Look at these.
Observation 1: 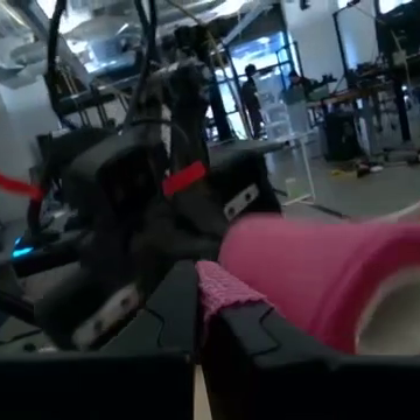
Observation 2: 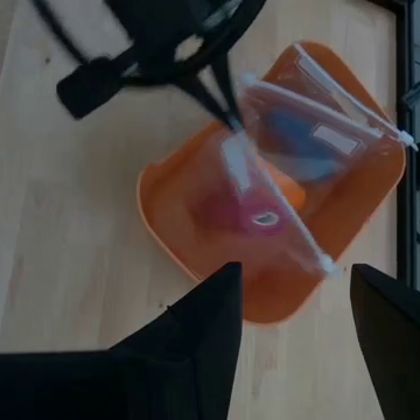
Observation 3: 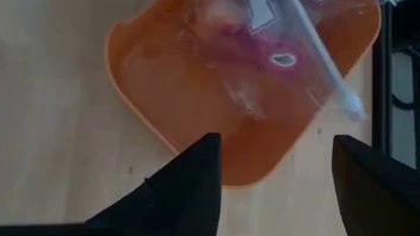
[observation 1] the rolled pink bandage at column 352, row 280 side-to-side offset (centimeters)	right: 4.1
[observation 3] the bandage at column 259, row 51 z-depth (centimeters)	37.8
